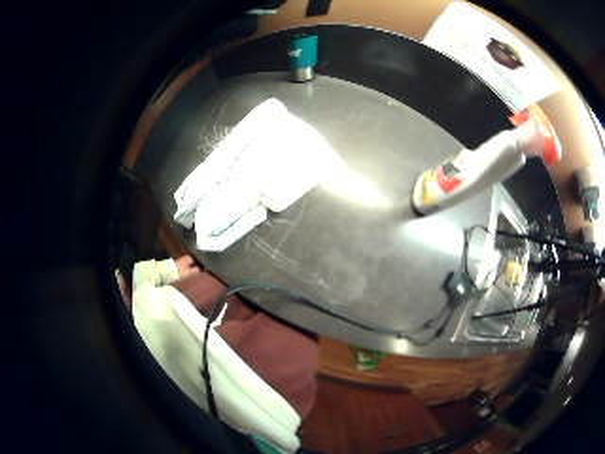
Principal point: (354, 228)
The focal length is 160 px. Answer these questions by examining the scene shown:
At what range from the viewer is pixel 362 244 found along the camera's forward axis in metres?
0.29

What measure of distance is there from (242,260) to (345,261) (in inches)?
8.25

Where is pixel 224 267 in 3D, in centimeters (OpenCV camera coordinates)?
(-28.0, 8.3, 24.7)

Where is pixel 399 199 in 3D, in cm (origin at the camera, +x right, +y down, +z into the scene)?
(9.4, -6.1, 31.3)

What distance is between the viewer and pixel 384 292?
283 millimetres

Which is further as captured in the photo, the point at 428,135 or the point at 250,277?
the point at 428,135

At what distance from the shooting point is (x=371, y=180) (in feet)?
1.02

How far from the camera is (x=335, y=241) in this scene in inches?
11.20

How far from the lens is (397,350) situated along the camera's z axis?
279mm

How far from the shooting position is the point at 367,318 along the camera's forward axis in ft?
0.90

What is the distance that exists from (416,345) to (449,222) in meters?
0.31

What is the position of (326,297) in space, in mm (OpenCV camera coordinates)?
(-53, 129, 269)

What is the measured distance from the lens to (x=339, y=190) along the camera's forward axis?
0.980 ft

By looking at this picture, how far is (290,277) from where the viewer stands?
26.5 centimetres

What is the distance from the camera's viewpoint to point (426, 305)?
28.8 cm

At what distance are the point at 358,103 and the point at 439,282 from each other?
514mm

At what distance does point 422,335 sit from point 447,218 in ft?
0.93

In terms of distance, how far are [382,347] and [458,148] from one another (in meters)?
0.58

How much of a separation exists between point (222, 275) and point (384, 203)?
38.6 cm
